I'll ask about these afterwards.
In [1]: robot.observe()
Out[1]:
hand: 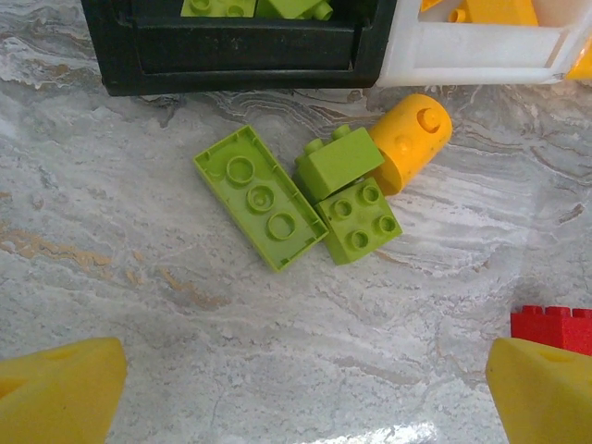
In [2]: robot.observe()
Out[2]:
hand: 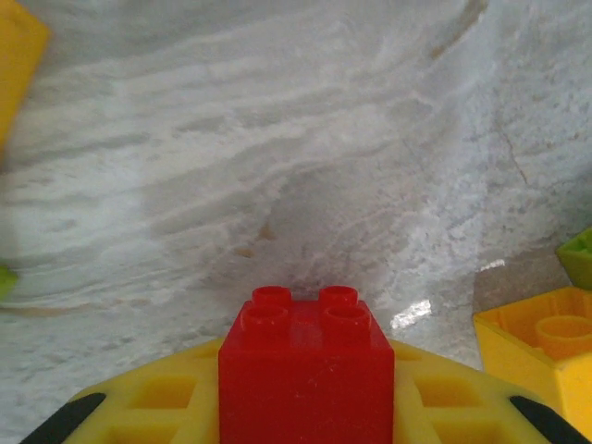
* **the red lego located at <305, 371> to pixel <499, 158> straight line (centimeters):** 8.1
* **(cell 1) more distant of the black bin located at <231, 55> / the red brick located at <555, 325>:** red brick
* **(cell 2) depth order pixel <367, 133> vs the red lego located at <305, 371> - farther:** pixel <367, 133>
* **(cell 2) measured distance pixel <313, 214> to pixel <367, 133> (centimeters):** 2.6
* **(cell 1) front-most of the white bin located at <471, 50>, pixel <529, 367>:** pixel <529, 367>
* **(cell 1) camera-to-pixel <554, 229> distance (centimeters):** 22.4
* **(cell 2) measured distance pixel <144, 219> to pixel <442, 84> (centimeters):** 8.8
